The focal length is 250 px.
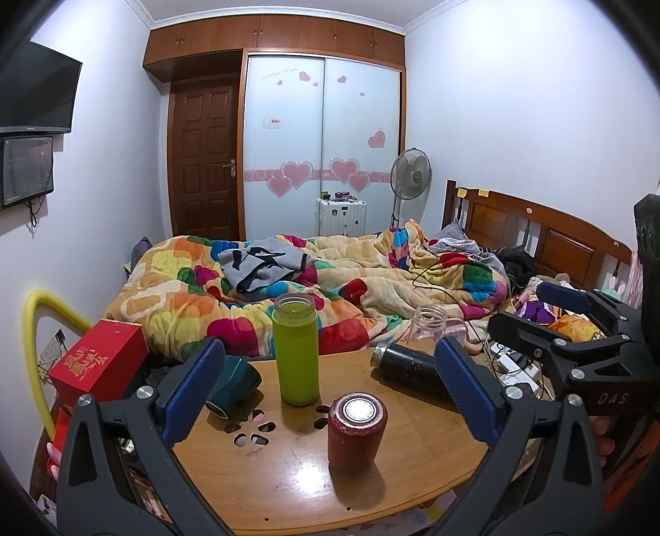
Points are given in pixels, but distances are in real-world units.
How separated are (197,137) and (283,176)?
1204 millimetres

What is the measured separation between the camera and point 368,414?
0.711 ft

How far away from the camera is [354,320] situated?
28.30 inches

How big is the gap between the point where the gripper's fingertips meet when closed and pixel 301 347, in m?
0.21

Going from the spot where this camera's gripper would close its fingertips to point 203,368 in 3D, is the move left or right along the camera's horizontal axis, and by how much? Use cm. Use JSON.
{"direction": "left", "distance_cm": 5.3}

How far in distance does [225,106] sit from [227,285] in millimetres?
2336

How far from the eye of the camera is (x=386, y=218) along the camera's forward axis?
8.082 feet

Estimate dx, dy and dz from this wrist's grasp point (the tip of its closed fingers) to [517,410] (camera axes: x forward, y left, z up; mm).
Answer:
(-73, -63, -14)

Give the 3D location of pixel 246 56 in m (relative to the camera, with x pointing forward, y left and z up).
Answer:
(1.532, 0.722, 1.815)

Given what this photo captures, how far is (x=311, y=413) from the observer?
0.35 meters

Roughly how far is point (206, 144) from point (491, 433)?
297.7 cm

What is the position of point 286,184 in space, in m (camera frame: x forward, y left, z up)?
(2.144, 0.395, 0.733)

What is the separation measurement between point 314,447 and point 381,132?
96.68 inches

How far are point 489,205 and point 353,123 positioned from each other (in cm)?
141.4

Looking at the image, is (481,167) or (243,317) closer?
(243,317)

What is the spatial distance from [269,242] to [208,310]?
0.50 metres

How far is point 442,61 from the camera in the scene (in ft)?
4.64

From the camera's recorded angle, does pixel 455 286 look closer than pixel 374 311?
No

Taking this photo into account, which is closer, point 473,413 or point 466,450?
point 473,413

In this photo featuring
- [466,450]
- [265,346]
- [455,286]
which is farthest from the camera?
[455,286]

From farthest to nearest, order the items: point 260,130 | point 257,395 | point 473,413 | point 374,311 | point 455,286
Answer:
point 260,130 > point 455,286 > point 374,311 > point 257,395 > point 473,413

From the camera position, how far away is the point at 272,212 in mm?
2208

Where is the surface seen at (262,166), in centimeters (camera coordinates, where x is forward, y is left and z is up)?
(203.7, 59.3, 87.6)

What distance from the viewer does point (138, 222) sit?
5.867 feet

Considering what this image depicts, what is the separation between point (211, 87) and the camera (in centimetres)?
203.4

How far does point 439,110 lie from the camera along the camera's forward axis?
1.64 meters

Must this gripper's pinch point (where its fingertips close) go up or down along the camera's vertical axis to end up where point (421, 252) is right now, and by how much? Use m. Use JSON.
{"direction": "up", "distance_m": 0.097}
